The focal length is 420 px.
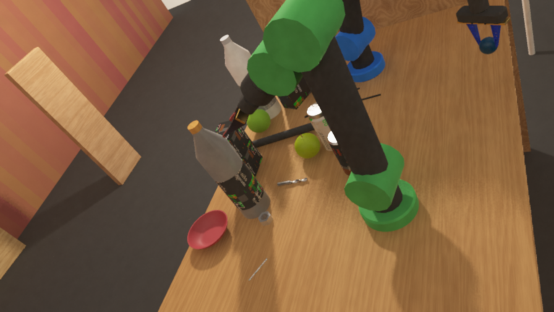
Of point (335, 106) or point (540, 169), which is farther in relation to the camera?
point (540, 169)

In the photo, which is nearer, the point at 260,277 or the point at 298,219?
the point at 260,277

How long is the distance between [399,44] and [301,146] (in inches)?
21.23

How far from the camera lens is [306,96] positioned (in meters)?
1.441

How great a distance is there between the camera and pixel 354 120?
29.44 inches

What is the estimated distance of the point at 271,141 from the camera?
1332 millimetres

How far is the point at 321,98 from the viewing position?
28.47 inches

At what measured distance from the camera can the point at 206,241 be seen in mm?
1157

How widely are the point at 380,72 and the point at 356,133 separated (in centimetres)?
63.9

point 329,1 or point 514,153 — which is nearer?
point 329,1

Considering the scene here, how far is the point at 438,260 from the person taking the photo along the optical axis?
0.810 m

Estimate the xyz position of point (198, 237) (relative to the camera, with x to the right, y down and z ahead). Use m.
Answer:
(-0.218, 0.227, 1.178)

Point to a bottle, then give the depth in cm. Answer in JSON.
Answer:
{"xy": [229, 171], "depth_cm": 103.5}

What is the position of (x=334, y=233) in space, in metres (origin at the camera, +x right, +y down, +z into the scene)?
(0.132, 0.179, 0.975)

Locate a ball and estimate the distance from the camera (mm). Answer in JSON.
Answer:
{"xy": [487, 46], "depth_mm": 1032}

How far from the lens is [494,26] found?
0.991 meters

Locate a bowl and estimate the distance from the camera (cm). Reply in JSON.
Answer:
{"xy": [208, 229], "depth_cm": 118.8}

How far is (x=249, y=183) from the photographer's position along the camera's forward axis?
1082 millimetres

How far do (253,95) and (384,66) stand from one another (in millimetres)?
668

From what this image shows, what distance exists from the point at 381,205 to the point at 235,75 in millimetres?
698
